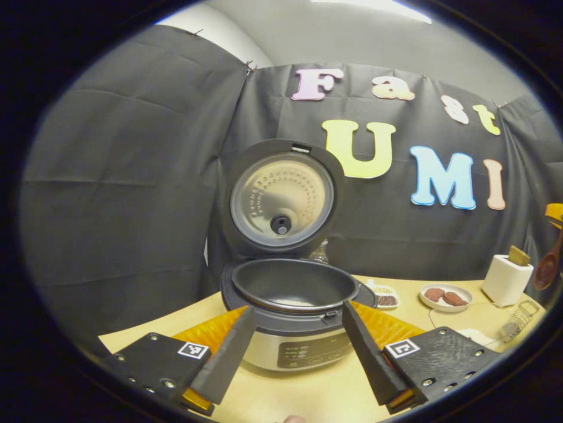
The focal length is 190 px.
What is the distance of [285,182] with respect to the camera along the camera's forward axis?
361 millimetres

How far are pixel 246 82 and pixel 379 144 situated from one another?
3.137ft

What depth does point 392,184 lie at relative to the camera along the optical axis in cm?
72.3

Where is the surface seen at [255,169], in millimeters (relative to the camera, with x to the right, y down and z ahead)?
(-46, -84, 324)

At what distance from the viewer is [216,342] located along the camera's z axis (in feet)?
0.259

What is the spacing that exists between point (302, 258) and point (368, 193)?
1.655 ft

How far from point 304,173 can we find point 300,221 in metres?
0.122

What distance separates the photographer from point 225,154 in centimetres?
90.7

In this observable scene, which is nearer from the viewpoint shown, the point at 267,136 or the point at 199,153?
the point at 199,153

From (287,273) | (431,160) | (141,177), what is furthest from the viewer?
(431,160)

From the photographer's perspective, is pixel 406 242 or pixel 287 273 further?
pixel 406 242

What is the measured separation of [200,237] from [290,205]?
1.965ft

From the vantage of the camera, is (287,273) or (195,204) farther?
(195,204)

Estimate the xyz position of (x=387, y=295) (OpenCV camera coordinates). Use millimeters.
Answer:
(346, 318, 489)

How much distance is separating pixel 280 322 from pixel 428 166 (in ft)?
3.048

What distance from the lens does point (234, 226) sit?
1.170 feet

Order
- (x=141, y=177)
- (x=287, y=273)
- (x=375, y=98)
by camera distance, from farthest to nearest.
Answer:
(x=375, y=98) > (x=141, y=177) > (x=287, y=273)

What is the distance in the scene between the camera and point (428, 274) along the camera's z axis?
0.643 metres

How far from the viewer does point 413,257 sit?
67.9cm

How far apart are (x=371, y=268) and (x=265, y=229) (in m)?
0.613

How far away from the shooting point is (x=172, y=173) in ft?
2.257

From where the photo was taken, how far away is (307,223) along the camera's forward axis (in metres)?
0.424

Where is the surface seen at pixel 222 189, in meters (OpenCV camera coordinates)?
(-0.296, -0.125, 0.900)
